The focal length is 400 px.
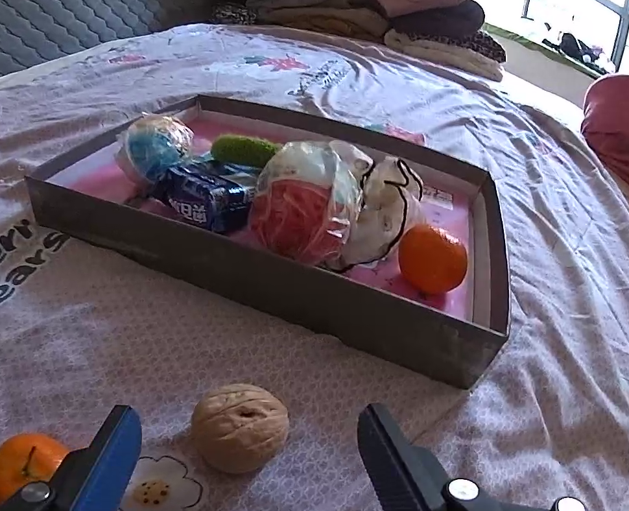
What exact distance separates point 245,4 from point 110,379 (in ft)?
4.75

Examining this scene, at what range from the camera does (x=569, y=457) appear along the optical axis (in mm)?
153

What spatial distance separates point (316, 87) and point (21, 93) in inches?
17.32

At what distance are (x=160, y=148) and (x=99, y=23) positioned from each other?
89.5 centimetres

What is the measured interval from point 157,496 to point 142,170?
0.642ft

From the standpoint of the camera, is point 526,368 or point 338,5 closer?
point 526,368

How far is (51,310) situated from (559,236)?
391 mm

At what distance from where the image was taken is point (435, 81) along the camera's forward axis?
2.327ft

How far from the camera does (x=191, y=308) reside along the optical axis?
0.612 feet

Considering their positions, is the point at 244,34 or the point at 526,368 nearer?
the point at 526,368

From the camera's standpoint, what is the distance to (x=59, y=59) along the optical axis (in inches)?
25.92

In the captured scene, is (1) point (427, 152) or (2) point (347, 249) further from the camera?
(1) point (427, 152)

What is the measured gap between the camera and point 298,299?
0.607 ft

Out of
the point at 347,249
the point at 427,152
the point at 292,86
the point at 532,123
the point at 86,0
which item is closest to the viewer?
the point at 347,249

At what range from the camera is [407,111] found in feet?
1.73

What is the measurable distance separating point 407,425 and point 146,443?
107 millimetres

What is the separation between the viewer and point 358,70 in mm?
656

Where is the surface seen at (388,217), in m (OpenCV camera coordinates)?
(0.042, -0.022, 0.226)

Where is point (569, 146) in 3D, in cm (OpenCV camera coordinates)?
(44.3, -19.8, 56.6)

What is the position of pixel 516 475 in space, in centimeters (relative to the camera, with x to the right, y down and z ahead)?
(9.3, 9.0, 13.9)

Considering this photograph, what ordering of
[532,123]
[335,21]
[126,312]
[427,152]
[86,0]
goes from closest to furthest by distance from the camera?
[126,312], [427,152], [532,123], [86,0], [335,21]

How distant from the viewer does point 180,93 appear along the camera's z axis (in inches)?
18.41

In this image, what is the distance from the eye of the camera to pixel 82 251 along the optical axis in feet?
0.68
